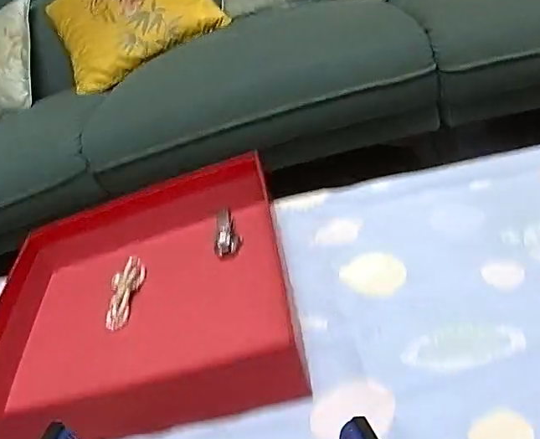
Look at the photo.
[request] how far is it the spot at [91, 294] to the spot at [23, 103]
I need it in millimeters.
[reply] about 1047 mm
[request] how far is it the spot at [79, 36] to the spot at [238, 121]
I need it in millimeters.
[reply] about 622 mm
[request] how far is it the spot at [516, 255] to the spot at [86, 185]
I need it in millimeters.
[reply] about 886 mm
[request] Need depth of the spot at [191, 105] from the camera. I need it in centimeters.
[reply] about 95.0 cm
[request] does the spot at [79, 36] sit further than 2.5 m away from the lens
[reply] no
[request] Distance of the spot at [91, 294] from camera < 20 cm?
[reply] no
